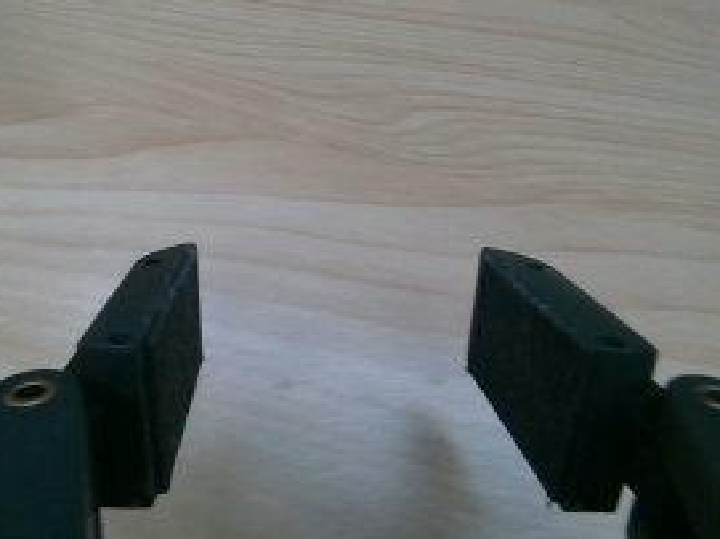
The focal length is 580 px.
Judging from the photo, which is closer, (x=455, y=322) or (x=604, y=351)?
(x=604, y=351)

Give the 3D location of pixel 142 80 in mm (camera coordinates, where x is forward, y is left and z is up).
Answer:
(184, 72, 63)

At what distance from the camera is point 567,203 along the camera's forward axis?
17.3 cm

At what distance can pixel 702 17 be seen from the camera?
23.2cm

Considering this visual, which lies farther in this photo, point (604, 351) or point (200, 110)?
point (200, 110)

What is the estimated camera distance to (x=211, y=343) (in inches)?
5.36

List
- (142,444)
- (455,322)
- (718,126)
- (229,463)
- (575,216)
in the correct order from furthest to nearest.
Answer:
(718,126) → (575,216) → (455,322) → (229,463) → (142,444)

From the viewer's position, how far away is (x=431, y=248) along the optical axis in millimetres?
159

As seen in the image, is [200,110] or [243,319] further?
[200,110]

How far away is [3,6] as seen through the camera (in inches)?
7.93

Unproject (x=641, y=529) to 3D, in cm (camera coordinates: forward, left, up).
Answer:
(7.4, -3.4, -3.2)

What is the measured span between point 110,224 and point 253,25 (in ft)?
0.323

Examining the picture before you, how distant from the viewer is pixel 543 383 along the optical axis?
0.273ft

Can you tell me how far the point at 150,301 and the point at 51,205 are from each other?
3.80 inches

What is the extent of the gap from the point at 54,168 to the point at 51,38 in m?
0.065

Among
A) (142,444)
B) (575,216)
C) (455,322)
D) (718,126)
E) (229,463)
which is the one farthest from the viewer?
(718,126)

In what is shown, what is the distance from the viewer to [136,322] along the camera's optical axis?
0.073m

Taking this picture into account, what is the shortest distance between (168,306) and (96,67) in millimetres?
145

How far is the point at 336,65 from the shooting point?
0.647ft

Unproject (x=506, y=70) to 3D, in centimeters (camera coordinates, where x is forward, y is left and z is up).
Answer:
(20.4, -4.9, 6.8)

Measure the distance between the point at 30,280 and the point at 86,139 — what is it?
0.168 feet

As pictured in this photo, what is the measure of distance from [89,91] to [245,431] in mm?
126

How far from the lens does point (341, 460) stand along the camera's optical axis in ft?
0.409
